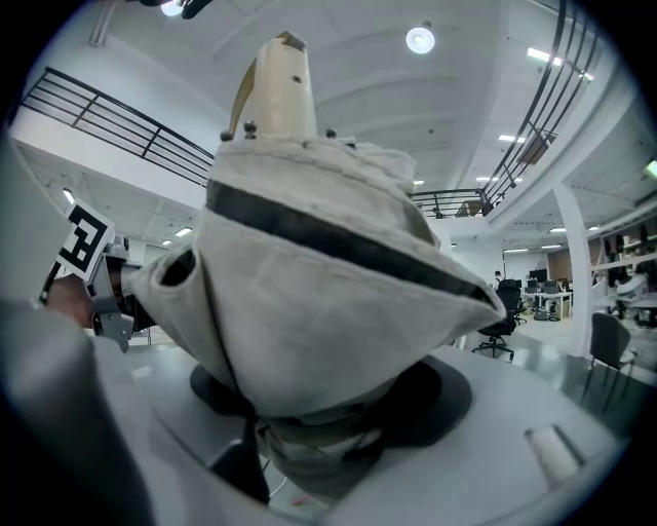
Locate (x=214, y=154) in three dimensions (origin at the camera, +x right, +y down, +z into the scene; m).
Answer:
(-2.523, -2.282, 2.575)

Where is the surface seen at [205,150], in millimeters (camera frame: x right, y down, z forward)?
(-2605, -2286, 2376)

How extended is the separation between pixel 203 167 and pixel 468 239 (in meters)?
6.54

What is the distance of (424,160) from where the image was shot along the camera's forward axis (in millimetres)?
4188

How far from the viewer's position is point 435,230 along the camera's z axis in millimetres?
2366

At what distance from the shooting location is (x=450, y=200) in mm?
3288

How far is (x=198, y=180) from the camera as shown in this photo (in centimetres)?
244.0

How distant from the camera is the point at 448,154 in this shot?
3.52m

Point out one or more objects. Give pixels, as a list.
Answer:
- umbrella [318, 266]

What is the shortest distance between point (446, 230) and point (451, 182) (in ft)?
10.66

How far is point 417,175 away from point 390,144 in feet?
5.29

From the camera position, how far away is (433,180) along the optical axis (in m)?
4.49

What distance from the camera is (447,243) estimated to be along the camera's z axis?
220.6cm

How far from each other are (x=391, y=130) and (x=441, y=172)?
7.043 feet

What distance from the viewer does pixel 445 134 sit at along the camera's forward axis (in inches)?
119.58
